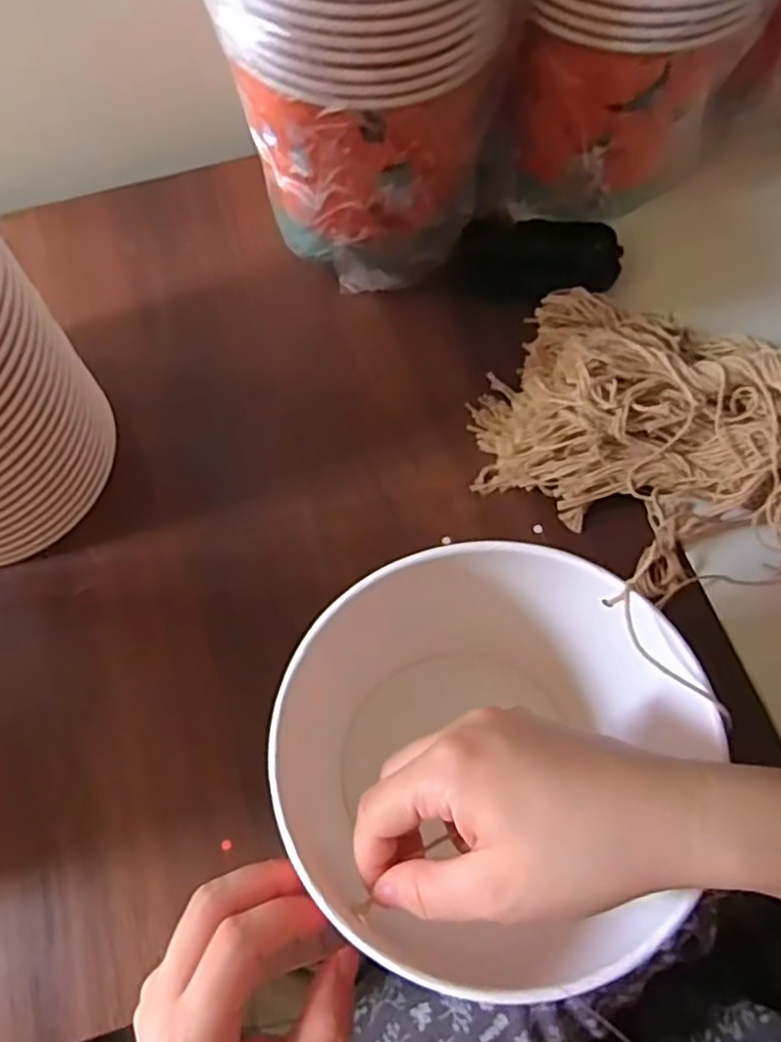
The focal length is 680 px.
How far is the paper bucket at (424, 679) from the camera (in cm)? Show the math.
Opposite edges: (497, 541), (497, 1003)
True span ≈ 21.6 cm
Span in the image = 1003 − 541 = 462 px
Depth = focal length × true span ÷ span in the image = 680 × 21.6 ÷ 462 = 31.8 cm
